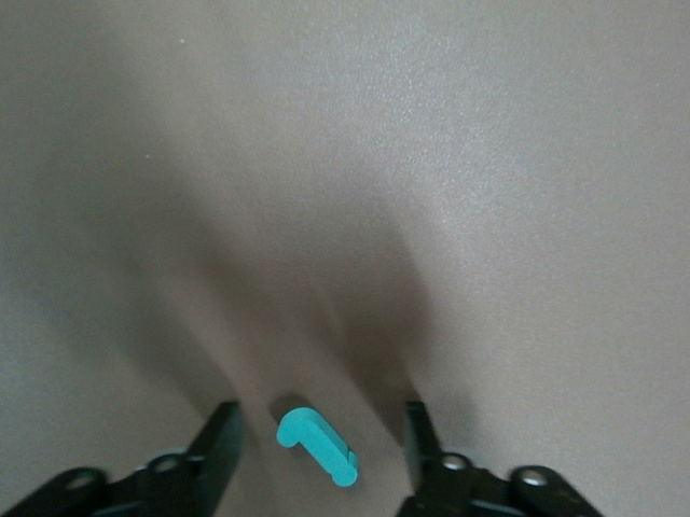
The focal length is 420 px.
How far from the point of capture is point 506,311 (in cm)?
14.8

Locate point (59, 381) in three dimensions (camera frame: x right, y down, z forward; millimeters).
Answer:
(-110, 45, 157)

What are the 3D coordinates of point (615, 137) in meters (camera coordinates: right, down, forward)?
(0.089, -0.042, 0.139)

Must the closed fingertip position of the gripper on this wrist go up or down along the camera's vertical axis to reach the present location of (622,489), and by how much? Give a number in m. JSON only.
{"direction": "down", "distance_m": 0.023}

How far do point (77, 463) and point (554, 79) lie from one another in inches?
8.83

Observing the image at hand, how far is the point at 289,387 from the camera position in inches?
6.09

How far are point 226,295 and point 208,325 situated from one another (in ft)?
0.044

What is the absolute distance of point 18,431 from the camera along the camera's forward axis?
0.160 metres

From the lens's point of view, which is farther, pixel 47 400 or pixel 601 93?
pixel 47 400

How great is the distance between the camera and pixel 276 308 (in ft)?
0.494

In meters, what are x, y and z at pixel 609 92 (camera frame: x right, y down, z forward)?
(0.086, -0.057, 0.137)

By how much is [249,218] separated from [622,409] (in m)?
0.152

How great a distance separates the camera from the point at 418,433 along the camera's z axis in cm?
13.1

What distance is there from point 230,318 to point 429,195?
0.083 m

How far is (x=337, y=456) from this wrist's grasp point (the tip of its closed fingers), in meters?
0.017

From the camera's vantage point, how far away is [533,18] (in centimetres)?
13.4

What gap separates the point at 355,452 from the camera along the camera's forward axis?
0.517 ft

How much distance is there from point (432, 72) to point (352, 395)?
0.117m

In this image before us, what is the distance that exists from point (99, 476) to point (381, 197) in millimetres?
114

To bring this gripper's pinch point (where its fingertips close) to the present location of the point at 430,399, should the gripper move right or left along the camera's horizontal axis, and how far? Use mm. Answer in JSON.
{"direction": "right", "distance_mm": 41}

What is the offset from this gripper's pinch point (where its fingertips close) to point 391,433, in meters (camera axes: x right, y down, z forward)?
(0.027, 0.002, -0.008)

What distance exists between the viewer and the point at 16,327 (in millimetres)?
155

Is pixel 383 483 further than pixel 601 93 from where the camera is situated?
Yes

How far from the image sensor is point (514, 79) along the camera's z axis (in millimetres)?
137
